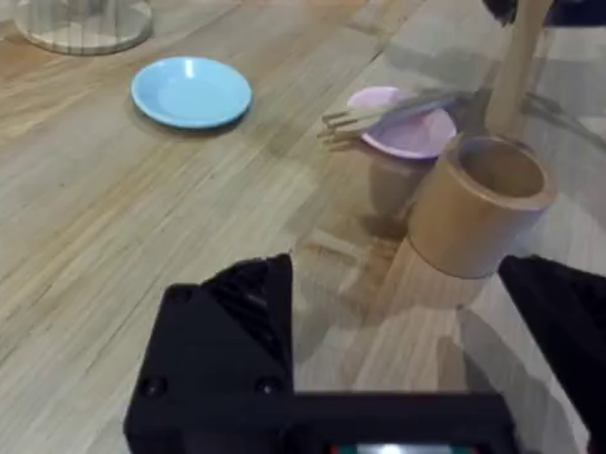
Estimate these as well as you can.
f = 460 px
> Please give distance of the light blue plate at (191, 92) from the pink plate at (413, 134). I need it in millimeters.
~159 mm
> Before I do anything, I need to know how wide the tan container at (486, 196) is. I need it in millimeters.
52 mm or so.
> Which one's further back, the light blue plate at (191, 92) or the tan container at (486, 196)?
I think the light blue plate.
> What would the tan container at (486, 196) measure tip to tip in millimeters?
Maybe 80 mm.
